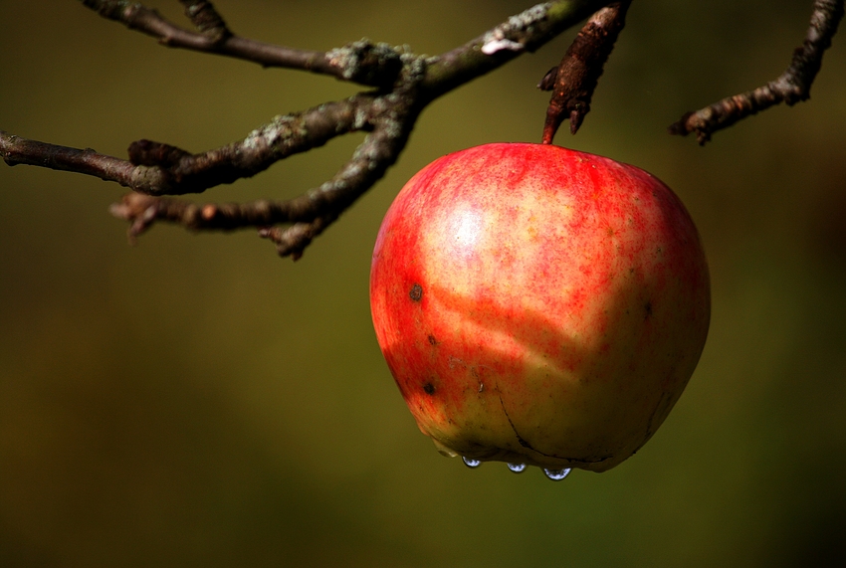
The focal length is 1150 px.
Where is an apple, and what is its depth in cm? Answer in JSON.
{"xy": [537, 304], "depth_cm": 24.4}
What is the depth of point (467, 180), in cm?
25.5
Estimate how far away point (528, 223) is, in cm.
24.5
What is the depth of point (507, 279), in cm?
24.3
